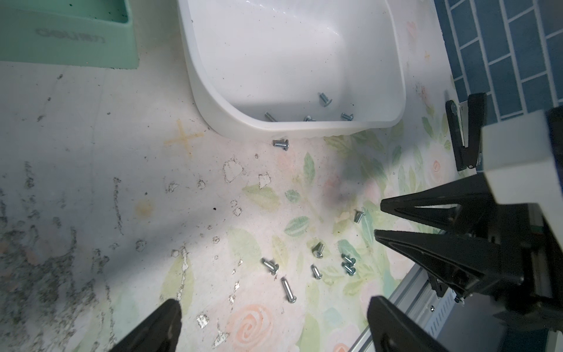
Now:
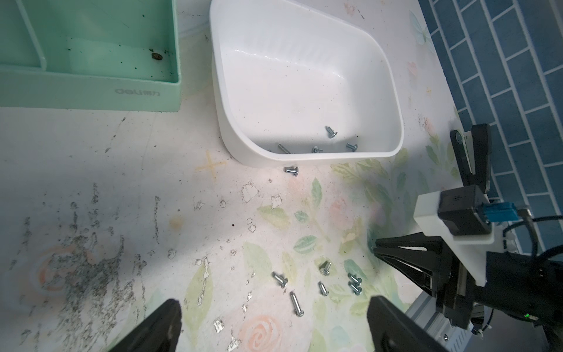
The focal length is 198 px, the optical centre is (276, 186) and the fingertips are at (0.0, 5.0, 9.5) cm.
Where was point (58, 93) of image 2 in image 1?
out of view
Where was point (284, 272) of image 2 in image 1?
[275, 257]
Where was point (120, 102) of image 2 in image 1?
[50, 51]
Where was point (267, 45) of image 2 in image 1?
out of view
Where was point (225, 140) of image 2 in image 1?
[200, 107]
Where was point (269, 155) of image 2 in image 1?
[256, 123]
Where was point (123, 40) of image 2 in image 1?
out of view
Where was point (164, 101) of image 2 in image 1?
[113, 51]
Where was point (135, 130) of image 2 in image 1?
[78, 92]
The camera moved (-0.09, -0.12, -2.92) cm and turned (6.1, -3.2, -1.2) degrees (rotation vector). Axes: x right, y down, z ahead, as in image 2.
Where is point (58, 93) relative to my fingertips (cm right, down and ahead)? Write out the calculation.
Same point in image 1: out of view, so can't triangulate
Estimated depth ≈ 14.6 cm
Right of the camera ≈ -16.1 cm
Down from the camera ≈ -6.5 cm
Offset = (right, down, depth) - fingertips = (-16.1, -6.5, 14.6) - (0.0, 5.0, 9.5) = (-16.1, -11.5, 5.1) cm
Would the fingertips close on that exact spot? no
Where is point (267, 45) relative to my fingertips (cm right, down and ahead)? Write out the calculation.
Same point in image 1: out of view, so can't triangulate
Estimated depth ≈ 24.9 cm
Right of the camera ≈ -1.1 cm
Down from the camera ≈ -16.7 cm
Offset = (right, down, depth) - fingertips = (-1.1, -16.7, 24.9) - (0.0, 5.0, 9.5) = (-1.1, -21.7, 15.4) cm
Would the fingertips close on that exact spot? no
